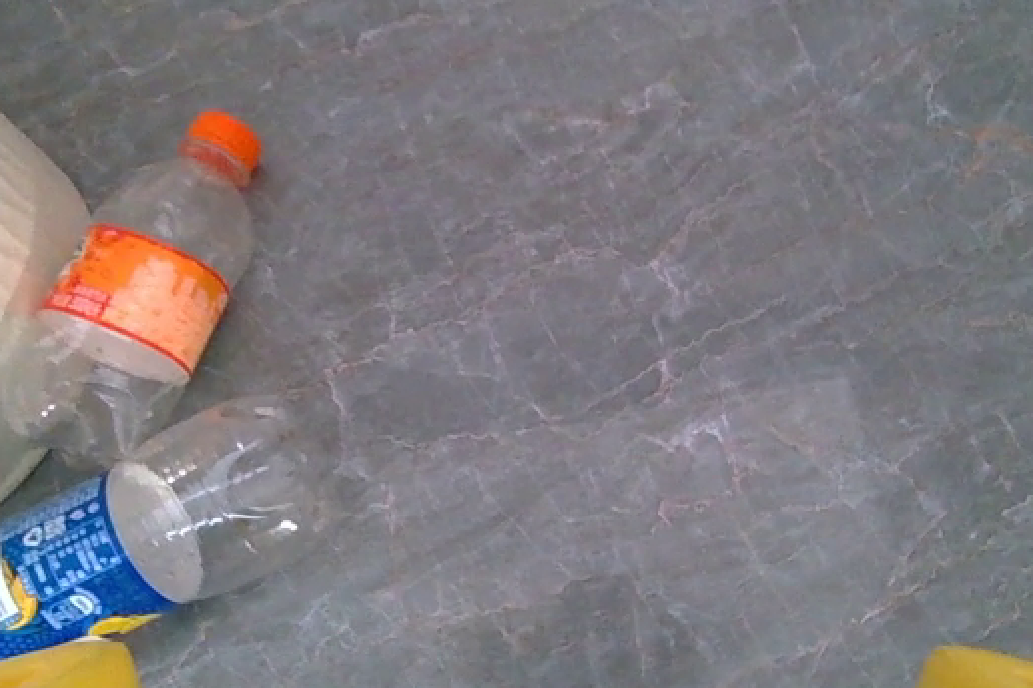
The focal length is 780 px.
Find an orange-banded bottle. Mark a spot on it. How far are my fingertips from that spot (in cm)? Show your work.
Where the fingertips would meet: pixel (527, 681), depth ≈ 9.3 cm
Orange-banded bottle: pixel (98, 373), depth ≈ 28.5 cm
Forward = object depth − fingertip depth = 28.5 − 9.3 = 19.2 cm
Right of the fingertips ≈ -15.7 cm
Down from the fingertips ≈ -4.1 cm
Total distance = √(forward² + right² + down²) = √(19.2² + (-15.7)² + (-4.1)²) = 25.1 cm
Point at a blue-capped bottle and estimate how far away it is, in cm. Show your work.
Pixel: (230, 493)
Edge pixels: (76, 485), (144, 621)
Size in pixels = √((144 − 76)² + (621 − 485)²) = 152 px
Actual size ≈ 5.3 cm
Depth = focal length × actual size / size in pixels = 780 × 5.3 / 152 = 27.2 cm
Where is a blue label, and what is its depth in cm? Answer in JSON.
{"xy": [44, 579], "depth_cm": 25.6}
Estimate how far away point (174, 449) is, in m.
0.271
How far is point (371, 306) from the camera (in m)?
0.338
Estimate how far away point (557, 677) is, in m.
0.292
